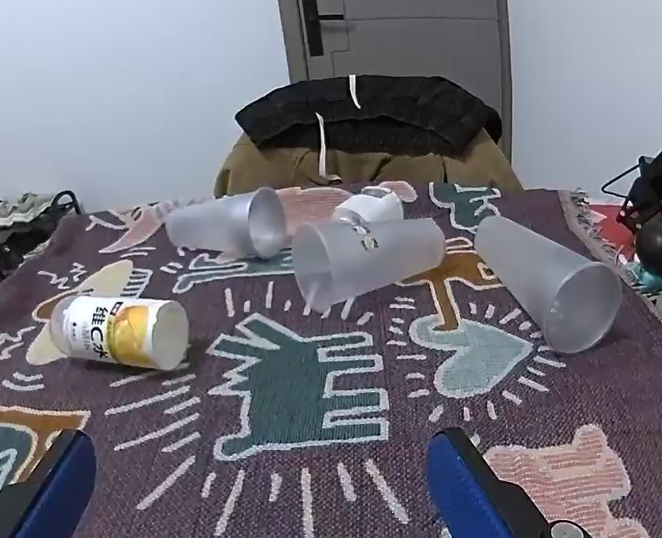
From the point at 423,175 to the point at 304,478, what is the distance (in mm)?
623

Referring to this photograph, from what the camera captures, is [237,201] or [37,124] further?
[37,124]

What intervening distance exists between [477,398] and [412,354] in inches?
3.04

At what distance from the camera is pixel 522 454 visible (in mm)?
298

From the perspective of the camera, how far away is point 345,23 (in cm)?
168.3

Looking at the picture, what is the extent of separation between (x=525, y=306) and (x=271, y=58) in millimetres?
1620

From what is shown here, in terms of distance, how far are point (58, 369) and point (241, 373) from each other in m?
0.194

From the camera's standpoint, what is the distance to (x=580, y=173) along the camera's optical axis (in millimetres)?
1337

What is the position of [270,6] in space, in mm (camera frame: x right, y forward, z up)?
(-195, 1645, 1014)

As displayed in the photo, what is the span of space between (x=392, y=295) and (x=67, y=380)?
33.8 cm

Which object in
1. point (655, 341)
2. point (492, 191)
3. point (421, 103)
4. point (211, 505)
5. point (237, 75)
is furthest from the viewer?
point (237, 75)

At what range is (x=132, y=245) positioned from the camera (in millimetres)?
662

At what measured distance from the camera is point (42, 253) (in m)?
0.617

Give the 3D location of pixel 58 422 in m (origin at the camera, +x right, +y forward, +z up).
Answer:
(-0.230, 0.347, -0.130)

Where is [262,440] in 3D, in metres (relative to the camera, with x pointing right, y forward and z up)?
(-0.048, 0.332, -0.125)

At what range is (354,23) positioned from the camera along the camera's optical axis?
5.520ft

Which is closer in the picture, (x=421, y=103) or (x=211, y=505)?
(x=211, y=505)

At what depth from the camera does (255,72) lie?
1.767 metres

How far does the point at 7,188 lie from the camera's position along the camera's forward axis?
191.9cm

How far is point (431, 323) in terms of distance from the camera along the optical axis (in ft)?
1.472

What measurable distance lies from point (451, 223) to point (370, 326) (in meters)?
0.249

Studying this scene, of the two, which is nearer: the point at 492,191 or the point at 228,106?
the point at 492,191

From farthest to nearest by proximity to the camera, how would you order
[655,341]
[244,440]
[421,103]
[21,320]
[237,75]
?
[237,75], [421,103], [21,320], [655,341], [244,440]
